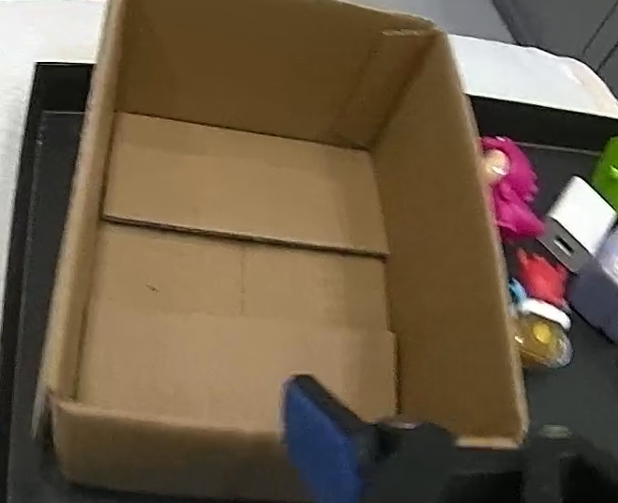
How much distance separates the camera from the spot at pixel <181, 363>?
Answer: about 30.1 centimeters
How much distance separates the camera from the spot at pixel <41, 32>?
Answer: about 38.1 centimeters
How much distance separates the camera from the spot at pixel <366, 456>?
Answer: about 10.8 centimeters
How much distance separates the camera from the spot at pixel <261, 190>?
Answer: about 36.3 centimeters
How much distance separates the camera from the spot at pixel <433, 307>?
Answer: about 30.9 centimeters
